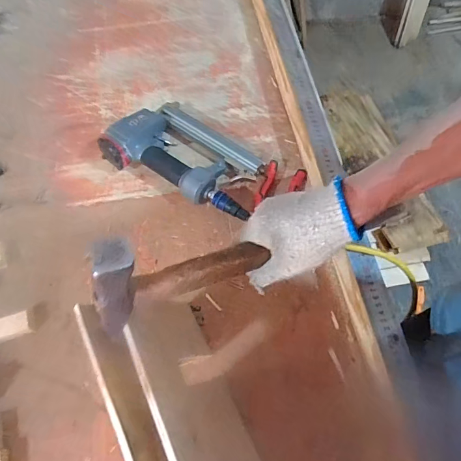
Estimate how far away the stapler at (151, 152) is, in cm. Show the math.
Edge pixels: (98, 146), (248, 212)
Real size ≈ 27.1 cm
Size in the image = √((248 − 98)² + (212 − 146)²) = 164 px
Focal length ≈ 380 px
Distance from the camera = focal length × real size / size in the image = 380 × 27.1 / 164 = 62.8 cm
